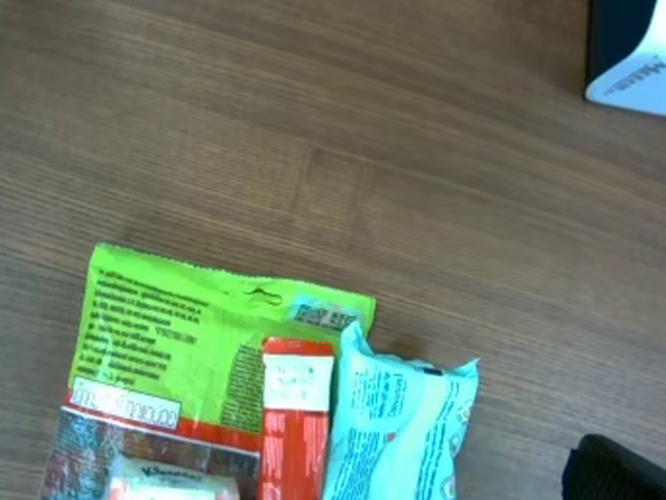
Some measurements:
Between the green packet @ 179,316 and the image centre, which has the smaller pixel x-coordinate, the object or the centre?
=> the object
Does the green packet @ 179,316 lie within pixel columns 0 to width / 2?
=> yes
